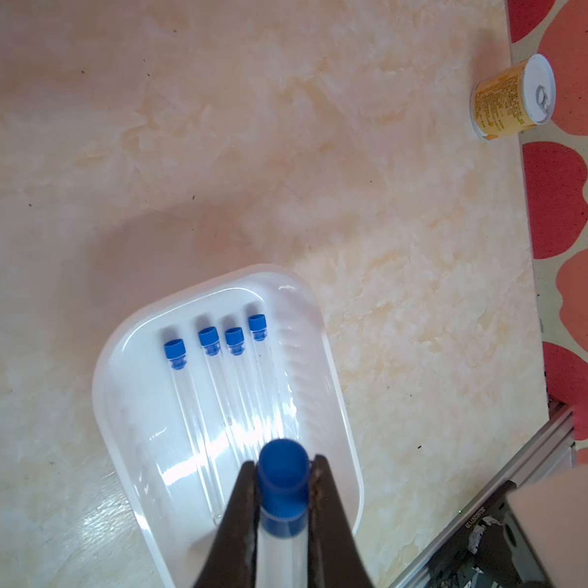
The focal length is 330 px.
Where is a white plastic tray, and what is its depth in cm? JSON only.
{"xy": [137, 409], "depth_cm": 25.6}
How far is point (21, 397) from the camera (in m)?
0.225
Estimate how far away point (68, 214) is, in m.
0.233
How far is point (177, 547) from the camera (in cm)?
27.7
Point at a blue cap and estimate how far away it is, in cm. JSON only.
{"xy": [284, 466], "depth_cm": 8.8}
